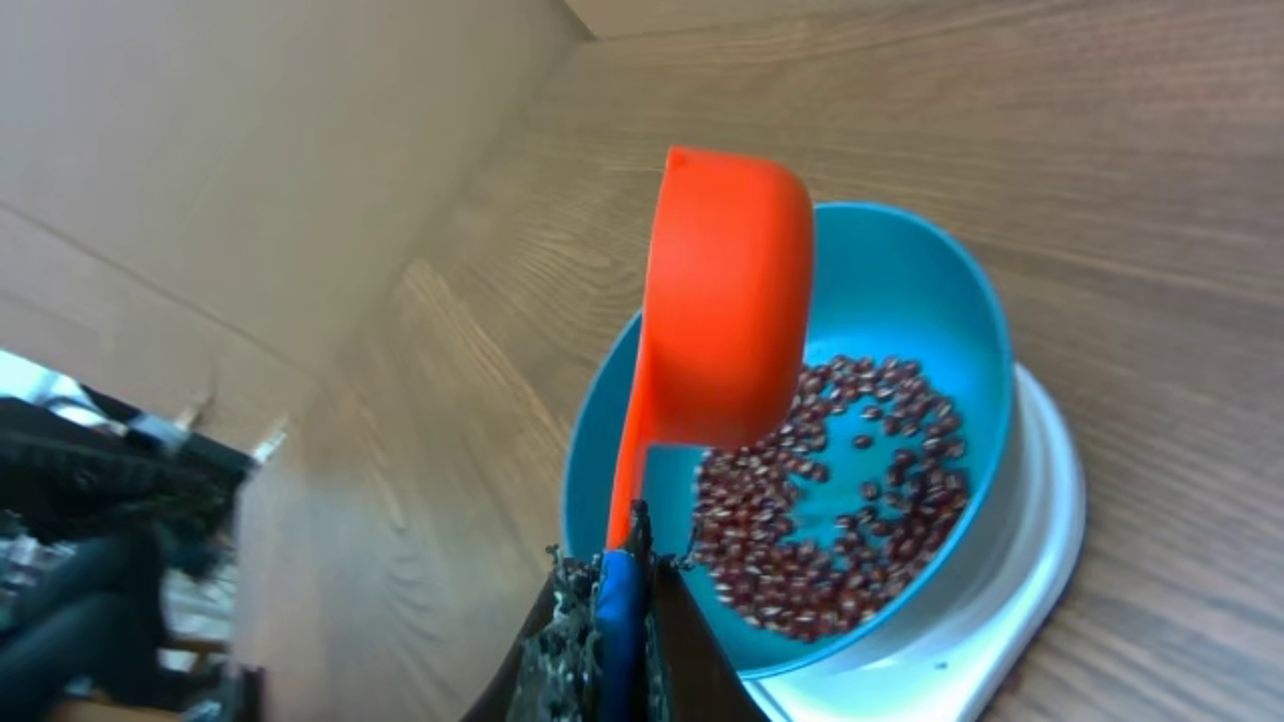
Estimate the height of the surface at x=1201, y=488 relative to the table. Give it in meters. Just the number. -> 0.000
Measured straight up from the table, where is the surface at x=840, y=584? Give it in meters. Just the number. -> 0.045
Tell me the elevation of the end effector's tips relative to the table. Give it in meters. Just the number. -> 0.188
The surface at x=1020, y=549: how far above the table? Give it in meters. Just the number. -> 0.036
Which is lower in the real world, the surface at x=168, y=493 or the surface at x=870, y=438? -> surface at x=870, y=438
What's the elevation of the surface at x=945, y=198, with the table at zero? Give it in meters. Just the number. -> 0.000
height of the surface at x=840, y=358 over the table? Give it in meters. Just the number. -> 0.046
